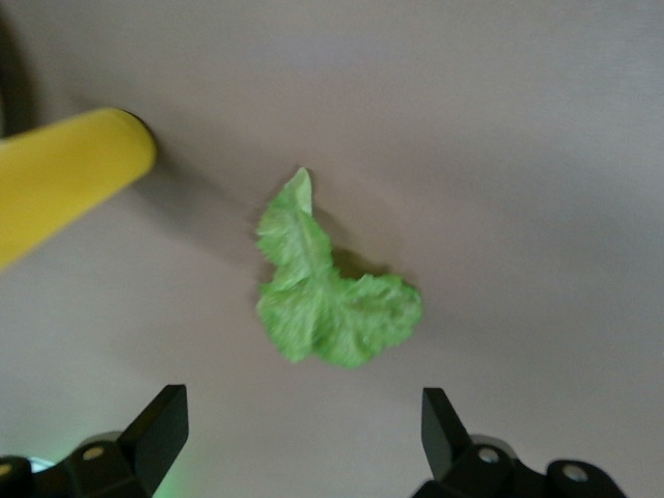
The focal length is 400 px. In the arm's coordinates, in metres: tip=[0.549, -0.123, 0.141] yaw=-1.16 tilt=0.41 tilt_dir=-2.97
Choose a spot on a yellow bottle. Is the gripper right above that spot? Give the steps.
Yellow bottle: pixel (60, 168)
Going straight down, the gripper lands at: (338, 234)
Error right in the picture ≈ -0.131 m
Error up in the picture ≈ 0.072 m
Picture right, in the arm's axes = (cos(yaw), sin(yaw)) = (cos(-1.16), sin(-1.16)) = (0.399, -0.917)
Picture up, in the arm's axes = (-sin(yaw), cos(yaw)) = (0.917, 0.399)
Move = error right × picture right + error up × picture up = -0.131 × (0.399, -0.917) + 0.072 × (0.917, 0.399) = (0.014, 0.149) m
Target = tip + move = (0.549, -0.123) + (0.014, 0.149) = (0.563, 0.026) m
Length of the move = √(0.014² + 0.149²) = 0.150 m
Lined up (within 0.02 m)? 0.150 ≥ 0.02, so no
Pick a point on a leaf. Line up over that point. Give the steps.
Leaf: pixel (314, 311)
Going straight down, the gripper lands at: (338, 234)
Error right in the picture ≈ -0.017 m
Error up in the picture ≈ -0.059 m
Picture right, in the arm's axes = (cos(yaw), sin(yaw)) = (cos(-1.16), sin(-1.16)) = (0.399, -0.917)
Picture up, in the arm's axes = (-sin(yaw), cos(yaw)) = (0.917, 0.399)
Move = error right × picture right + error up × picture up = -0.017 × (0.399, -0.917) + (-0.059) × (0.917, 0.399) = (-0.061, -0.008) m
Target = tip + move = (0.549, -0.123) + (-0.061, -0.008) = (0.488, -0.131) m
Length of the move = √((-0.061)² + (-0.008)²) = 0.062 m
Lined up before the move (within 0.02 m)? 0.062 ≥ 0.02, so no
